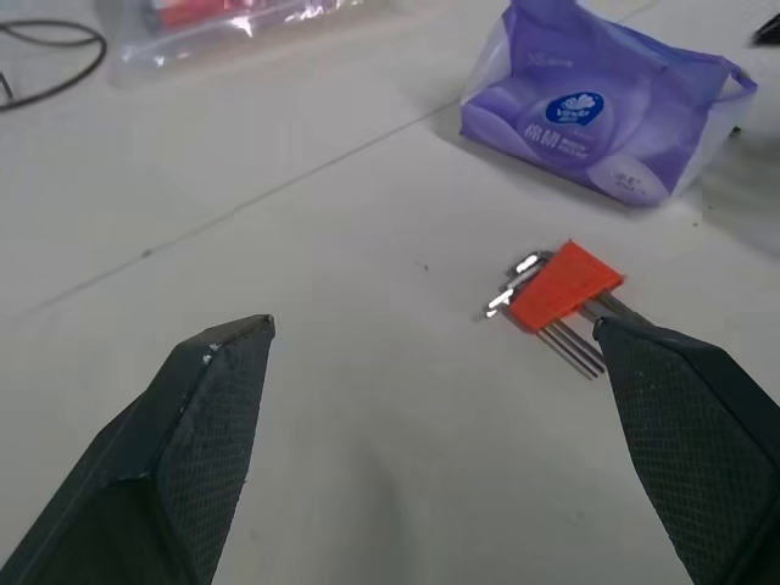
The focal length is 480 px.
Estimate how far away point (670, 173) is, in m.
0.223
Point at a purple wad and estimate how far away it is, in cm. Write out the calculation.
Pixel: (624, 112)
Opposite edges: (484, 51), (717, 148)
Span in the image = sqrt((717 - 484)**2 + (148 - 51)**2) = 252 px
Actual span ~ 13.2 cm
Distance from the camera = focal length * actual span / span in the image = 480 * 13.2 / 252 = 25.1 cm
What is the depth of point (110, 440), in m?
0.061
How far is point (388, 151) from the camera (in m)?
0.280
